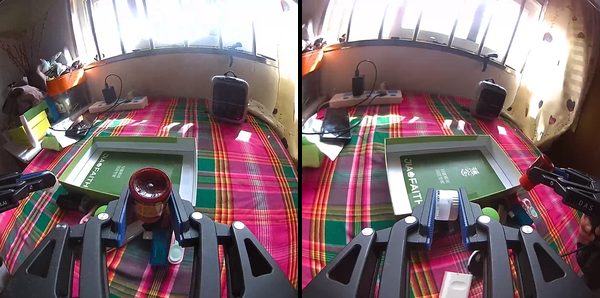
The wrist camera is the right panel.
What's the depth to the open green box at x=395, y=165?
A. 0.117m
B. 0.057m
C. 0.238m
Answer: C
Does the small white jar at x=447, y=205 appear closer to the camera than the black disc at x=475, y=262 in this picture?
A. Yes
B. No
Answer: A
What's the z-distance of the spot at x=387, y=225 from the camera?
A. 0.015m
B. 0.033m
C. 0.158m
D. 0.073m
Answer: C
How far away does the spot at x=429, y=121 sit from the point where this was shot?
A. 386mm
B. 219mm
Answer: A
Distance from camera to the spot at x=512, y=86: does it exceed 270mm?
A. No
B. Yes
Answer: B
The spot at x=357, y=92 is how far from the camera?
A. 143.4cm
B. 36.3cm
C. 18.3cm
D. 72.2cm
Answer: B
